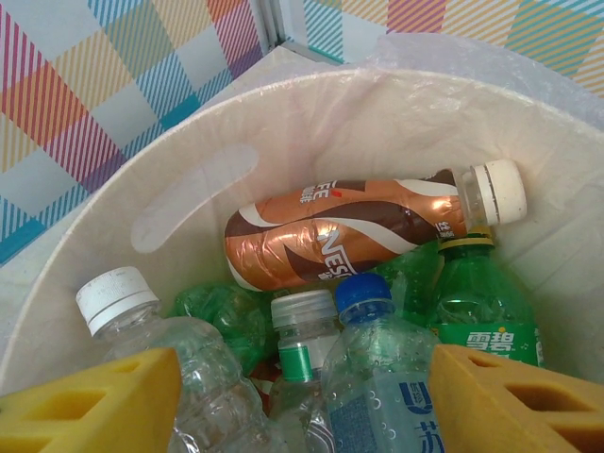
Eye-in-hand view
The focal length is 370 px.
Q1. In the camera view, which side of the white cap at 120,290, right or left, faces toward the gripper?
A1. Right.

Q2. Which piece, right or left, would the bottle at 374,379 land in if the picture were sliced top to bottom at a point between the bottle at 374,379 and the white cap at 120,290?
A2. Right.

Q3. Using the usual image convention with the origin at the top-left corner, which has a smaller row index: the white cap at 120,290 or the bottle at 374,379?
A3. The white cap.

